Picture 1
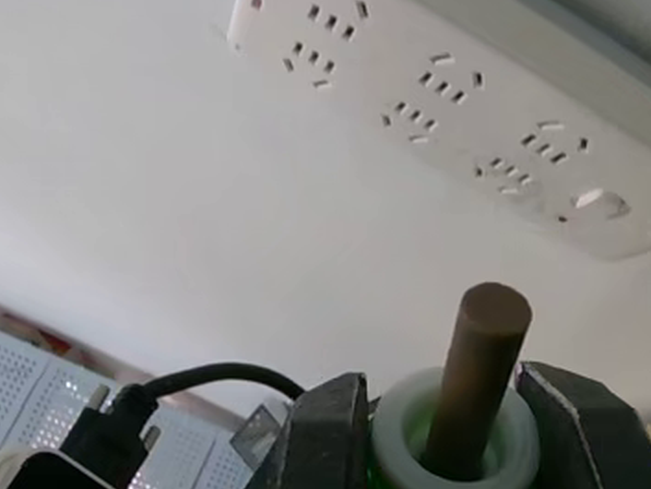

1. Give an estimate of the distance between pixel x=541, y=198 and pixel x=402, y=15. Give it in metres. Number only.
0.09
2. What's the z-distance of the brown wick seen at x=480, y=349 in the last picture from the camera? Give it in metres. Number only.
0.07
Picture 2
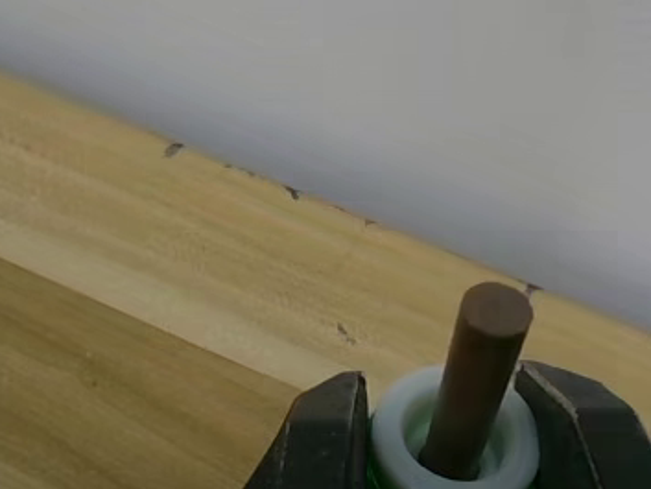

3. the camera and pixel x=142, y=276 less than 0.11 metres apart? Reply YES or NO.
NO
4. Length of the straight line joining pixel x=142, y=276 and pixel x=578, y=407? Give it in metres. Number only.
0.12
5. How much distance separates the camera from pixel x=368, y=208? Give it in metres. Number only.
0.20
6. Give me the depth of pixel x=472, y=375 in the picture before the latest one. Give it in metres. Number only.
0.08
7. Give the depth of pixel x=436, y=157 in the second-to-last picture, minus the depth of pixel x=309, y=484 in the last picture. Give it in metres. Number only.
0.21
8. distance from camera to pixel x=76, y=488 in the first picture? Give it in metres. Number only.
0.18
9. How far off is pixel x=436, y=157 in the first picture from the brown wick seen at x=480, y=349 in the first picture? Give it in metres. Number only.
0.21
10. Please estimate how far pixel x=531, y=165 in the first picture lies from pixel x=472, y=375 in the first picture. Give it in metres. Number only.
0.19
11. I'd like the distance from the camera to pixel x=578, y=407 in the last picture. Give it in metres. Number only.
0.08
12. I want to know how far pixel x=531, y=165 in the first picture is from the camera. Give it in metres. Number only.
0.26
